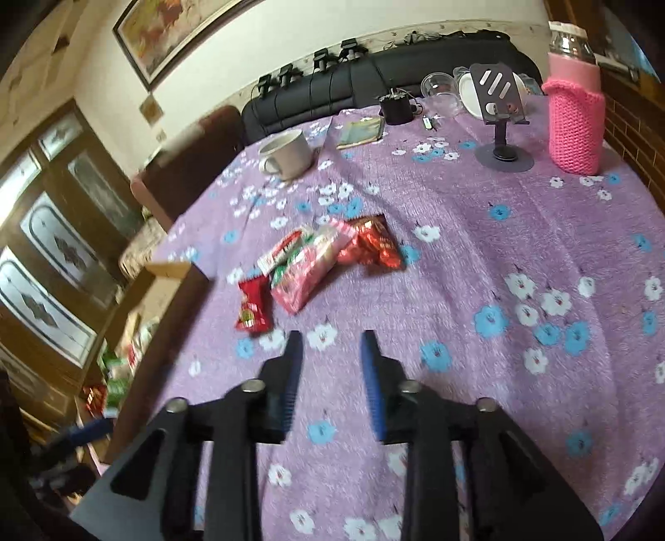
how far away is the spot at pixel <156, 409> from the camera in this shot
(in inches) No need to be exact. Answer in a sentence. The z-distance from the camera to the spot at pixel <156, 409> is 8 inches.
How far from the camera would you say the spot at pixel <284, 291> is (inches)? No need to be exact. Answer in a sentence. The camera sees the spot at pixel <284, 291> at a depth of 9 inches.
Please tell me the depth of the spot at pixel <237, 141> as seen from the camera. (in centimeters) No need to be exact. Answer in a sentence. In this image, the depth of the spot at pixel <237, 141> is roughly 156 centimeters.
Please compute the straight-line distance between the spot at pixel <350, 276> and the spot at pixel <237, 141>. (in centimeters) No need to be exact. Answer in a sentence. The spot at pixel <237, 141> lies at a distance from the spot at pixel <350, 276> of about 178 centimeters.
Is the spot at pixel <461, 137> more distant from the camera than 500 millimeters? Nope.
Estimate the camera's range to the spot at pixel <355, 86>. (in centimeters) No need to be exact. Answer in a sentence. In this image, the depth of the spot at pixel <355, 86> is roughly 108 centimeters.
